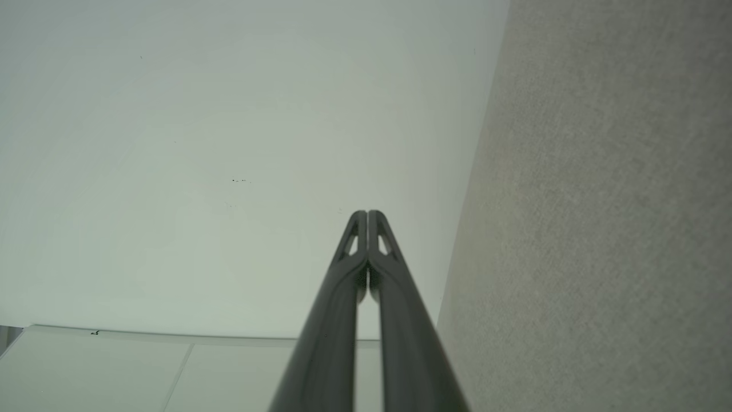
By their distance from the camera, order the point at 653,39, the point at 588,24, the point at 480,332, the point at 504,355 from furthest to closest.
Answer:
the point at 480,332 > the point at 504,355 > the point at 588,24 > the point at 653,39

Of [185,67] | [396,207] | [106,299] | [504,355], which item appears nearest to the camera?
[504,355]

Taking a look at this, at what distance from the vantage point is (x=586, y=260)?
0.553 ft

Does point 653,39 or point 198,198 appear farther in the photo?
point 198,198

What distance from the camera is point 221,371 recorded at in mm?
829

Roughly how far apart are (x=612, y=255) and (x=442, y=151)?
0.502m

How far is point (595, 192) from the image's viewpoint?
162 millimetres

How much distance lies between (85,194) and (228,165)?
1.417 ft

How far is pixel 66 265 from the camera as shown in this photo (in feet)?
2.719

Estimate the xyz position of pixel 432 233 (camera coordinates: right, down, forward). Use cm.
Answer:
(18.2, 8.4, 76.1)

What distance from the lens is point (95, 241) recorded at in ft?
2.653

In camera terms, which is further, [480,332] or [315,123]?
[315,123]

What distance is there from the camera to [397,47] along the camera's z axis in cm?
51.8

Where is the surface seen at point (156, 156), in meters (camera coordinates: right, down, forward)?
(-0.498, -0.111, 0.654)

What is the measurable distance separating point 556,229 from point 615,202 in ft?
0.165

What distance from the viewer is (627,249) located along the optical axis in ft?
0.466

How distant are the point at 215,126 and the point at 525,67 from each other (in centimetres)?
60.1

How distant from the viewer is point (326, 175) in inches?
26.46

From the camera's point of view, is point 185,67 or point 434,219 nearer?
point 185,67

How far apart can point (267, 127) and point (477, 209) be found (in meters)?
0.473

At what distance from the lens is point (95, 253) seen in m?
0.834

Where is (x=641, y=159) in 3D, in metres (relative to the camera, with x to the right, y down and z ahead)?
(0.139, -0.022, 0.134)

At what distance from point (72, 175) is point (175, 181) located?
281 millimetres
